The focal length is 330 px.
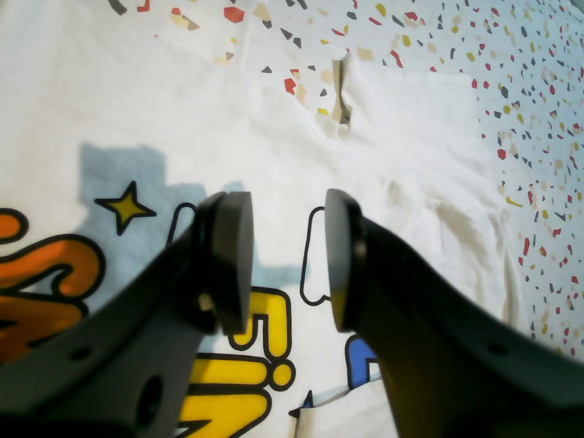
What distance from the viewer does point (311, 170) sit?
242mm

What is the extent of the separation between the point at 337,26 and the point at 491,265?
0.844 ft

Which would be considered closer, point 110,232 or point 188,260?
point 188,260

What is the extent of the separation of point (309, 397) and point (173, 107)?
7.97 inches

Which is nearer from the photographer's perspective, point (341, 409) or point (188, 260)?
point (188, 260)

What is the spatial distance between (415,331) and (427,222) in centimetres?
24.3

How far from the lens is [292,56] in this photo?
0.824 feet

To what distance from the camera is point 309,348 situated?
0.223m

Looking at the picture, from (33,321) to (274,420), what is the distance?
0.469ft

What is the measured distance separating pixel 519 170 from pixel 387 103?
199 millimetres

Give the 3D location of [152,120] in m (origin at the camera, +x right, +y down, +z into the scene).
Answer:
(-0.081, -0.057, 0.193)

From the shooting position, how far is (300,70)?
25.3cm

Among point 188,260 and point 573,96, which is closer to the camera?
point 188,260

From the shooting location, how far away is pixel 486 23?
0.390 metres

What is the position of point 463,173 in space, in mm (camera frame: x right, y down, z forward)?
(164, -43, 323)

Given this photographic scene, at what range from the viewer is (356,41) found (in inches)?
11.32

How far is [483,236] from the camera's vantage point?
0.317 meters

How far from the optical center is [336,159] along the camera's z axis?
0.255 m

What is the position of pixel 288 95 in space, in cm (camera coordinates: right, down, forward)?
(-0.3, -8.9, 24.2)

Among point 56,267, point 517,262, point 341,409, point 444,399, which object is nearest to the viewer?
point 444,399

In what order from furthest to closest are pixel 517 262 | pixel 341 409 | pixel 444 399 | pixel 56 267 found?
1. pixel 517 262
2. pixel 341 409
3. pixel 56 267
4. pixel 444 399

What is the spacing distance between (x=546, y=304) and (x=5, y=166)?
0.479 meters

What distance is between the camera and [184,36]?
0.211 m
